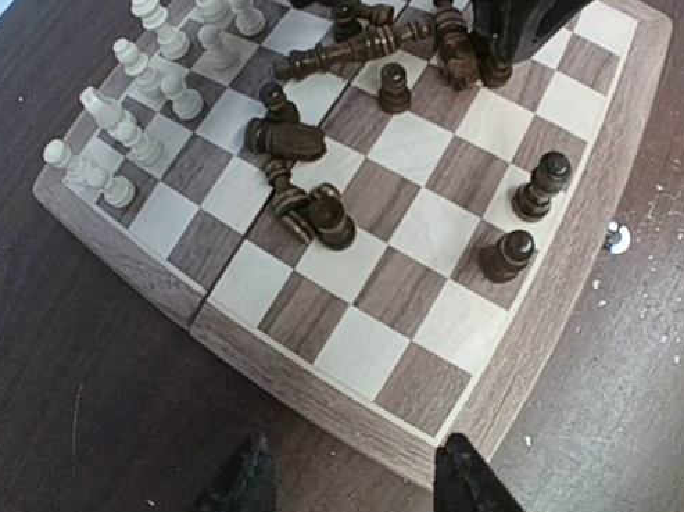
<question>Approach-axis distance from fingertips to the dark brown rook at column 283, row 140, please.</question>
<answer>0.138 m from the fingertips.</answer>
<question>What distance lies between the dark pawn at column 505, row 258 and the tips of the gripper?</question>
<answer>approx 0.095 m</answer>
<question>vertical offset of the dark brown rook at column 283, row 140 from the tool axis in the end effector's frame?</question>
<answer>It's 0.031 m up.</answer>
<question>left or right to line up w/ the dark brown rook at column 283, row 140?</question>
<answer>That's left.</answer>
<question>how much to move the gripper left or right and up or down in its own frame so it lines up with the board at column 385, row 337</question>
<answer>Go 0.013 m right and 0.039 m down.</answer>
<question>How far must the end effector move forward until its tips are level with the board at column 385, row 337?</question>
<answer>Approximately 0.089 m.</answer>
